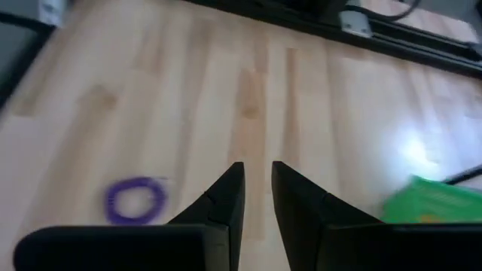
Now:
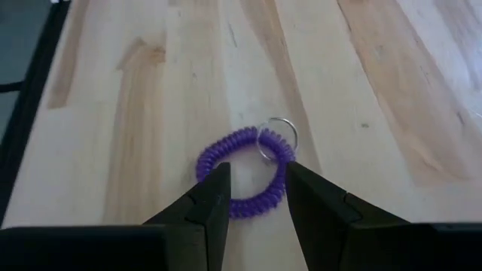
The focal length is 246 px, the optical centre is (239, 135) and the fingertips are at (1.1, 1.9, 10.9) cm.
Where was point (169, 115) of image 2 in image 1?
[101, 151]
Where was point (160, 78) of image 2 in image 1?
[105, 121]
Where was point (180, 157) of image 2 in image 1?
[97, 183]
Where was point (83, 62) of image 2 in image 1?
[51, 86]
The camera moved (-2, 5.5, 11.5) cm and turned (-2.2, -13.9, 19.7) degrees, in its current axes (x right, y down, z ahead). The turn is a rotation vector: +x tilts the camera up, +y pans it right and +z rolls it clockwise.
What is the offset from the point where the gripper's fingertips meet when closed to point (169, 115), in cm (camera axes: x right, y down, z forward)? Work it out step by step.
Same point in image 1: (101, 151)
Lens distortion: small
With the camera's turn undone = (101, 151) rotated by (2.2, 13.9, -19.7) degrees = (181, 172)
Disparity in y = 172 - 115 = 57 px
Pixels from centre = 172 - 135 = 37 px
Depth = (focal length * move down - pixels from centre * move ahead) / disparity = (246 * 5.5 - 37 * 11.5) / 57 = (1353 - 425.5) / 57 = 927.5 / 57 = 16.3 cm
Right of the camera = (x - centre x) * depth / focal length = (169 - 239) * 16.3 / 246 = -4.6 cm
Down from the camera = (y - centre y) * depth / focal length = (115 - 135) * 16.3 / 246 = -1.3 cm
From the fingertips = (right, down, depth) - fingertips = (-4.6, -1.3, 16.3) - (1.1, 1.9, 10.9) = (-5.7, -3.2, 5.4) cm
Between the fingers? no
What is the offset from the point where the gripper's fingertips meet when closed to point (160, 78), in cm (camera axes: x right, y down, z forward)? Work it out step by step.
Same point in image 1: (105, 121)
Lens distortion: small
With the camera's turn undone = (105, 121) rotated by (2.2, 13.9, -19.7) degrees = (175, 146)
Disparity in y = 146 - 78 = 68 px
Pixels from centre = 146 - 135 = 11 px
Depth = (focal length * move down - pixels from centre * move ahead) / disparity = (246 * 5.5 - 11 * 11.5) / 68 = (1353 - 126.5) / 68 = 1226.5 / 68 = 18.0 cm
Right of the camera = (x - centre x) * depth / focal length = (160 - 239) * 18.0 / 246 = -5.8 cm
Down from the camera = (y - centre y) * depth / focal length = (78 - 135) * 18.0 / 246 = -4.2 cm
From the fingertips = (right, down, depth) - fingertips = (-5.8, -4.2, 18.0) - (1.1, 1.9, 10.9) = (-6.9, -6.1, 7.1) cm
Between the fingers? no
